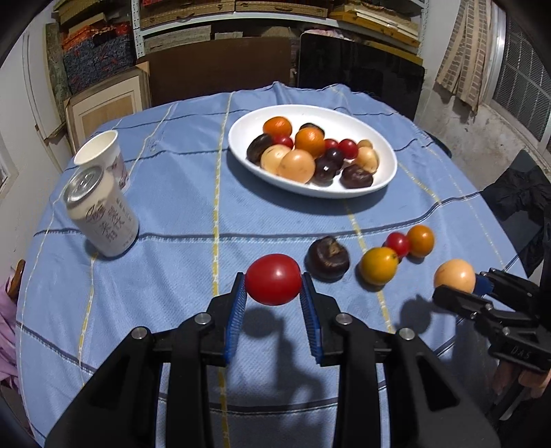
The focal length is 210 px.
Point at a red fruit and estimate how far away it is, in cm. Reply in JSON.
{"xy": [347, 145], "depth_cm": 26.3}
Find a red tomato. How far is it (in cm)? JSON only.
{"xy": [272, 279], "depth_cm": 10.7}
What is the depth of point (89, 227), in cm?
14.8
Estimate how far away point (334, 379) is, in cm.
13.8
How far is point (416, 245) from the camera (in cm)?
19.6
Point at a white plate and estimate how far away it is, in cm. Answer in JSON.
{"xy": [339, 126], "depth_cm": 36.0}
